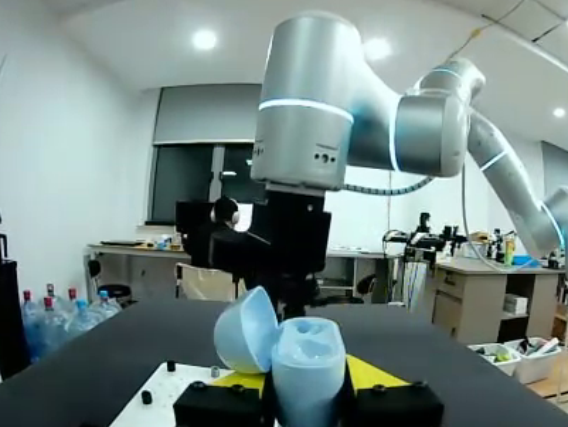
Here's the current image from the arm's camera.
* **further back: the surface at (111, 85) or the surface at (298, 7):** The surface at (111, 85)
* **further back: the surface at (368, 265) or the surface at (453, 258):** The surface at (368, 265)
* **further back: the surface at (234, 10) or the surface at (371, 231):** The surface at (371, 231)
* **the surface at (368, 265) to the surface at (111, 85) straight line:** 3.13 meters
